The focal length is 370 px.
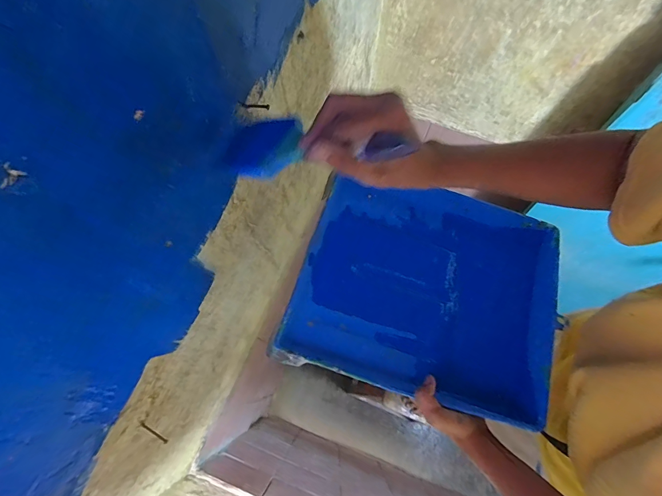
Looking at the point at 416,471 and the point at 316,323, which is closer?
the point at 316,323

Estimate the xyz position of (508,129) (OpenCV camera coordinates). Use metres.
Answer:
(0.512, -0.342, 1.067)

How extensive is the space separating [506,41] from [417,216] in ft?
1.84

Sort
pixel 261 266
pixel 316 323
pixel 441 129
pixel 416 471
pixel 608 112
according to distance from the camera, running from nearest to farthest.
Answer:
pixel 316 323
pixel 261 266
pixel 608 112
pixel 441 129
pixel 416 471

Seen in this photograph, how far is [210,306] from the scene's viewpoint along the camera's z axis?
0.58 meters

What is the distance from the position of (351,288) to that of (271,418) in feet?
4.47

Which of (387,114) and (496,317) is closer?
(387,114)

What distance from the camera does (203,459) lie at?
35.50 inches

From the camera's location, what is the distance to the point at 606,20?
0.72 metres

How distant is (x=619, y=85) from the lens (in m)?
0.84

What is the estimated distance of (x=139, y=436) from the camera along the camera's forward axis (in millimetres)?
518

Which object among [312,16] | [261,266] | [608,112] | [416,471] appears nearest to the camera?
[312,16]

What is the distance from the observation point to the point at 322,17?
561 millimetres

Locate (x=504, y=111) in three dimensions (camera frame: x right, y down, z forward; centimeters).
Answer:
(48.1, -37.9, 102.5)

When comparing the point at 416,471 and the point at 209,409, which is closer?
the point at 209,409

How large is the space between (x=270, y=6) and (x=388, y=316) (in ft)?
1.43

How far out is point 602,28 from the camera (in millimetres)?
742

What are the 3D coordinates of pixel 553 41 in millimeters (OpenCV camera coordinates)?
(478, -444, 797)

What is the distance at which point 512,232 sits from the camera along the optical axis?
0.55m

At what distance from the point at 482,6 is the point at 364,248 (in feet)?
2.07

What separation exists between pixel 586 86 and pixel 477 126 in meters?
0.28

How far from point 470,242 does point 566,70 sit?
59.1cm

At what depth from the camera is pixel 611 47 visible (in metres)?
0.77
